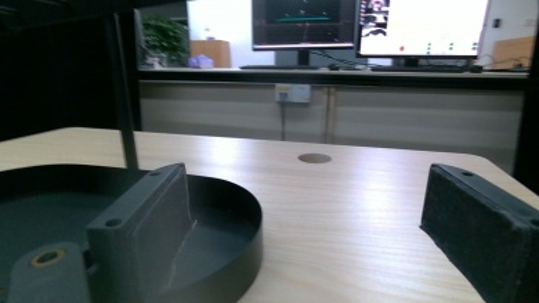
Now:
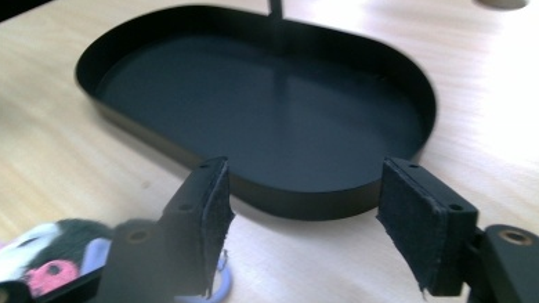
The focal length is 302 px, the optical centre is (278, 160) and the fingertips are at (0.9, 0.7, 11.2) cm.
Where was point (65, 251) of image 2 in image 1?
out of view
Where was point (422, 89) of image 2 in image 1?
[255, 208]
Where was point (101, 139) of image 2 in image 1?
out of view
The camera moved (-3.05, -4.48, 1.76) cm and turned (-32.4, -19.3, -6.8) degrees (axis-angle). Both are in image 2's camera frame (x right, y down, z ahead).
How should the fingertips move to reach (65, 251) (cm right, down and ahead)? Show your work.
In image 1: out of view, so can't triangulate
Estimated depth ≈ 12.4 cm
Right of the camera ≈ -8.9 cm
Down from the camera ≈ 3.8 cm
Offset = (right, down, depth) - fingertips = (-8.9, 3.8, 12.4) - (0.9, 0.7, 11.2) = (-9.8, 3.1, 1.2) cm
Is that point where the fingertips would close? no
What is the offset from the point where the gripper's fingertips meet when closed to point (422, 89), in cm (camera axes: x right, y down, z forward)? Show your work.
In image 1: (255, 208)
Lens distortion: small
Without the rotation = (255, 208) rotated by (32.4, 19.3, 6.8) degrees = (369, 30)
Disparity in y = 30 - 89 = -59 px
Pixels from centre = 30 - 160 = -130 px
Depth = (focal length × move down - pixels from centre × move ahead) / disparity = (302 × (-4.48) - (-130) × 1.76) / (-59) = (-1352.96 - (-228.8)) / (-59) = -1124.16 / (-59) = 19.1 cm
Right of the camera = (x - centre x) × depth / focal length = (422 - 278) × 19.1 / 302 = 9.1 cm
Down from the camera = (y - centre y) × depth / focal length = (89 - 160) × 19.1 / 302 = -4.5 cm
Offset = (right, down, depth) - fingertips = (9.1, -4.5, 19.1) - (0.9, 0.7, 11.2) = (8.2, -5.2, 7.9) cm
Is that point where the fingertips would close? no
